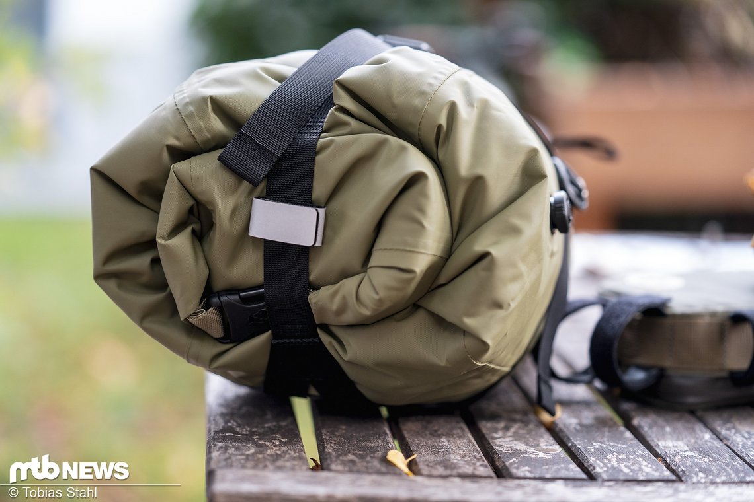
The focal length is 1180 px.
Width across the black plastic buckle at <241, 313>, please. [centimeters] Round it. about 3 centimetres
